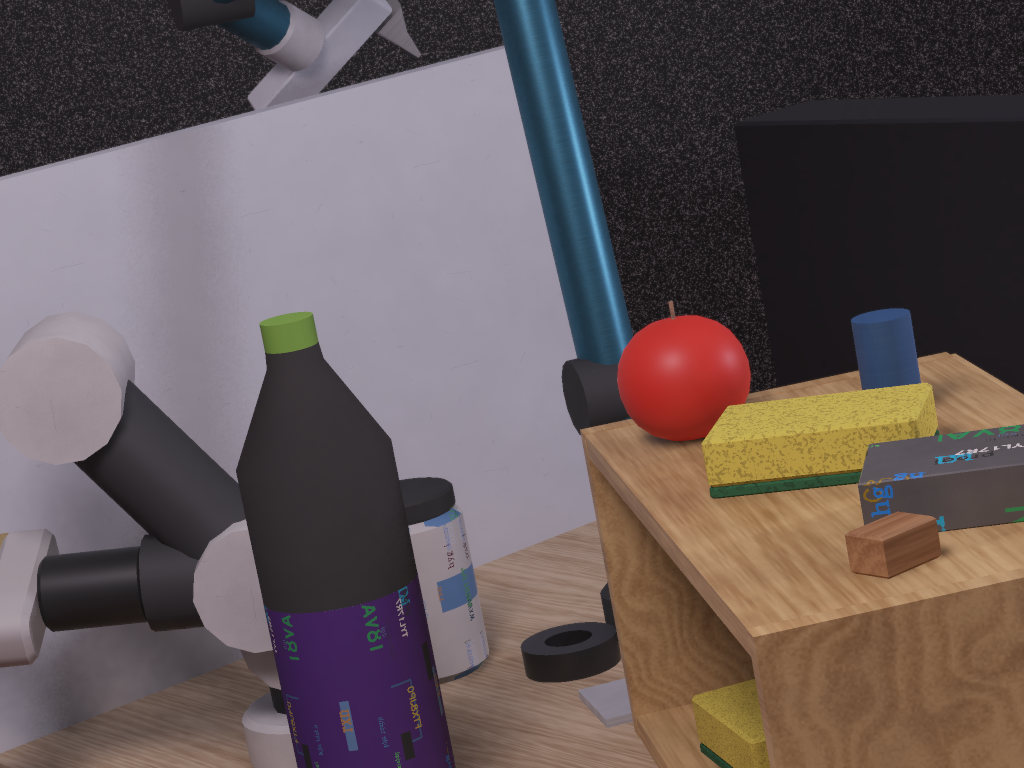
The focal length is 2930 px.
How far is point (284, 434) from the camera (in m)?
1.59
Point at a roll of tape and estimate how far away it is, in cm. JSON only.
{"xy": [570, 652], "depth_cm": 190.1}
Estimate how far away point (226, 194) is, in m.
2.06
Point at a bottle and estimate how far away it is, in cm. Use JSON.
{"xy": [337, 567], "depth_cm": 159.5}
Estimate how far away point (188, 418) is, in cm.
205.0
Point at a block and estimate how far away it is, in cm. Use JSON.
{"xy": [893, 545], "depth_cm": 134.6}
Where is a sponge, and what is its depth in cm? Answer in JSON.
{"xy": [810, 438], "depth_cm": 151.7}
